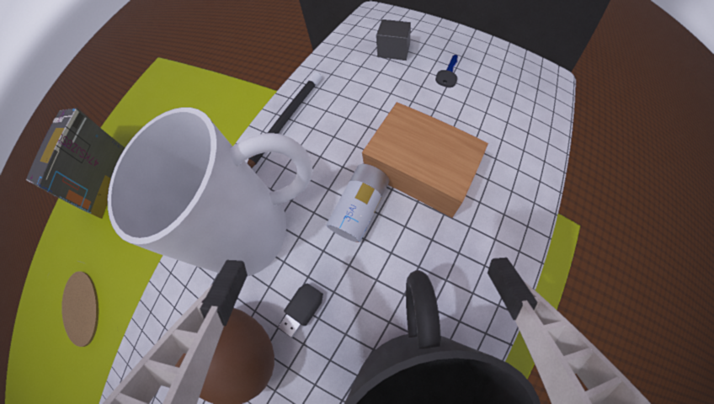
Does the camera see the mug @ (437, 374) at a greater distance than the ball @ (238, 362)?
[A] Yes
[B] No
Answer: A
Depth to the pencil @ (289, 112), please.
[A] 0.15 m
[B] 0.25 m
Answer: B
Tell me how far into the scene the block @ (425, 157) sits, measured from the camera.
[A] 0.37 m
[B] 0.19 m
[C] 0.72 m
[D] 0.10 m
Answer: B
What is the distance between the camera and the battery @ (358, 203)?
[A] 0.19 m
[B] 0.13 m
Answer: A
